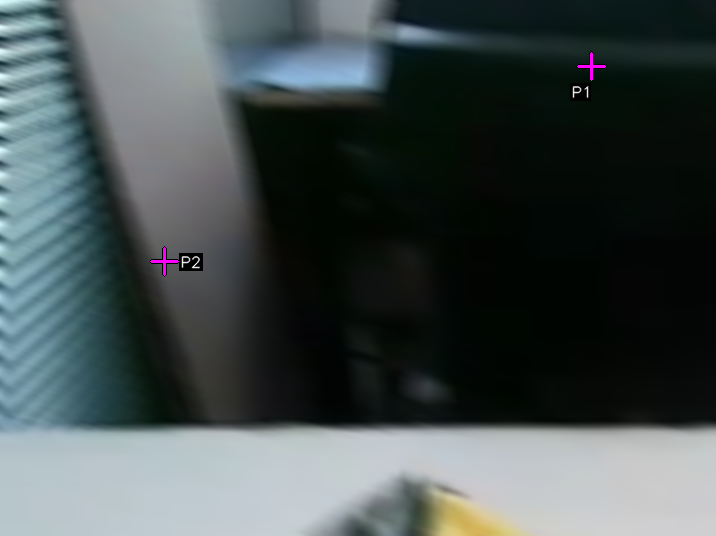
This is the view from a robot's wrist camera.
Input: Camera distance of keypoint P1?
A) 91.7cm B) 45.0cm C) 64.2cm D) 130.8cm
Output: C
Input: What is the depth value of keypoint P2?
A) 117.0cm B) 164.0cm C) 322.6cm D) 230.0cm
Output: A
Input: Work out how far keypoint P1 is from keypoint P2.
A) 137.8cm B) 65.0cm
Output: B
